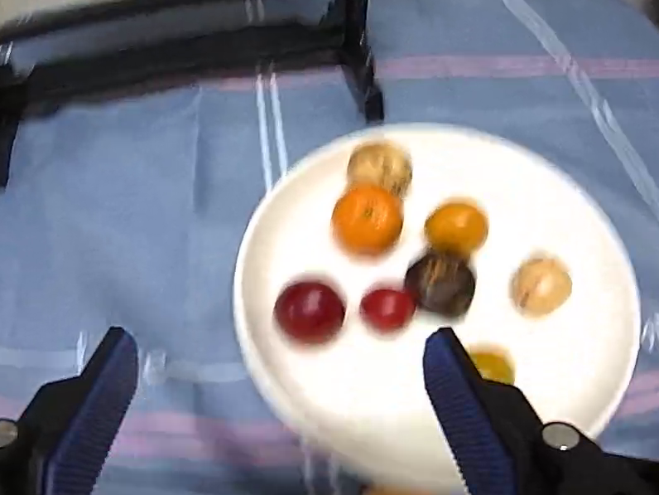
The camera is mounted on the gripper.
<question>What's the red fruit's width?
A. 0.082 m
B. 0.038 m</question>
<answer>B. 0.038 m</answer>
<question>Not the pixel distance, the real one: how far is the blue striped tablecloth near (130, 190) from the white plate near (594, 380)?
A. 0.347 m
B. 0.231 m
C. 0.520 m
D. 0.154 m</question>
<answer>A. 0.347 m</answer>
